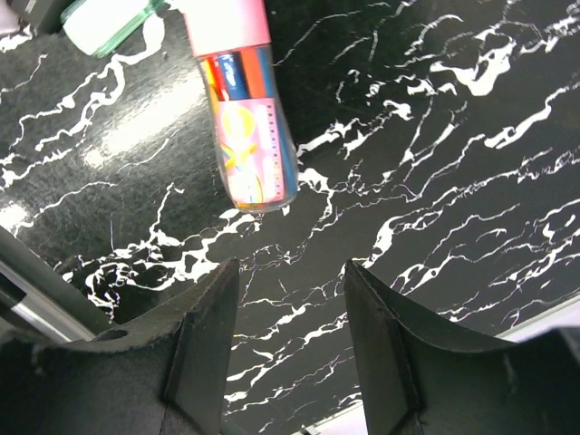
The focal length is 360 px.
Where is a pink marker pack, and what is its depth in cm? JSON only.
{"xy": [228, 31], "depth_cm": 18.1}
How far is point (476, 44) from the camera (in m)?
0.23
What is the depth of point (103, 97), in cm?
22.2
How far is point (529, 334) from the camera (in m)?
0.38
